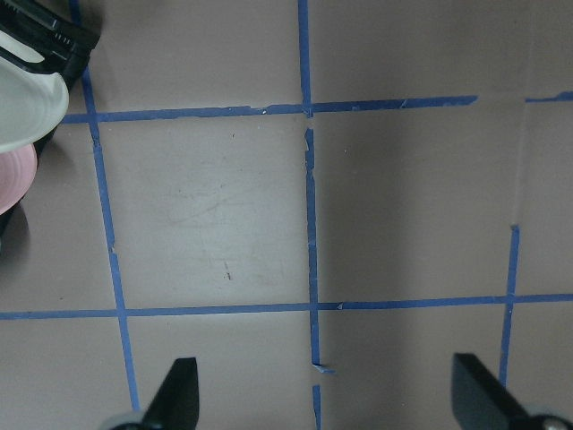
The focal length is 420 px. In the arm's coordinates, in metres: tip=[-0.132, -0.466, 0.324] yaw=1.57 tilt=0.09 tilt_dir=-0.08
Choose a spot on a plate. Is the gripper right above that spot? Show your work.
Plate: at (19, 163)
Going straight down, the gripper lands at: (303, 209)
Offset right in the picture ≈ -0.291 m
Offset up in the picture ≈ 0.065 m
Picture right, in the arm's axes = (cos(yaw), sin(yaw)) = (cos(1.57), sin(1.57)) = (0.001, 1.000)
Picture up, in the arm's axes = (-sin(yaw), cos(yaw)) = (-1.000, 0.001)
Move = offset right × picture right + offset up × picture up = -0.291 × (0.001, 1.000) + 0.065 × (-1.000, 0.001) = (-0.065, -0.291) m
New position = tip + move = (-0.132, -0.466) + (-0.065, -0.291) = (-0.197, -0.757) m
Distance to move = √((-0.065)² + (-0.291)²) = 0.298 m
Lined up (within 0.02 m)? 0.298 ≥ 0.02, so no
